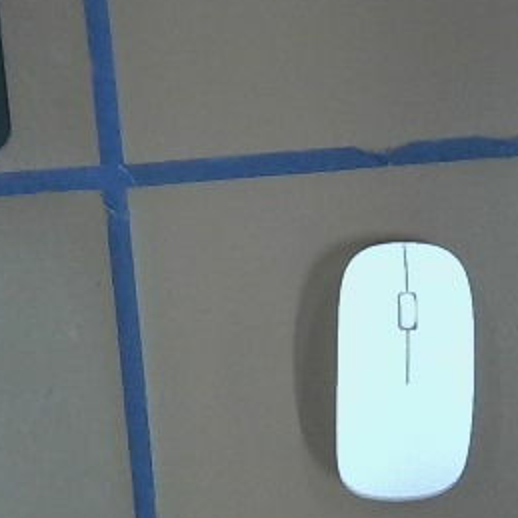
Question: how wide is the mouse at 405,319, more than 10 centimetres? Return a boolean.
Answer: False

Question: What's the real length of the mouse at 405,319, longest dimension in centimeters?
Answer: Around 11.4 centimetres

